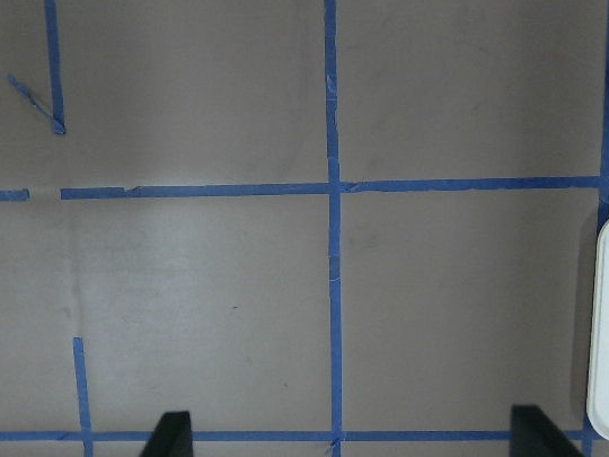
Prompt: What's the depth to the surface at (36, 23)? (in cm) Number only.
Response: 45.6

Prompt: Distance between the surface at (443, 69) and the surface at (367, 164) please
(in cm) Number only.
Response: 10.3

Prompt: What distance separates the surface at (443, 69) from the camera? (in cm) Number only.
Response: 44.7

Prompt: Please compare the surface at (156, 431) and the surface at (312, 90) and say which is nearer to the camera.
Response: surface at (156, 431)

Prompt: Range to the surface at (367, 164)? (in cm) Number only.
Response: 46.3

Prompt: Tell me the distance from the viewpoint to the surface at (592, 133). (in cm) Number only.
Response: 44.9

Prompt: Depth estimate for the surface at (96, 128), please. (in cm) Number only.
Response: 46.7

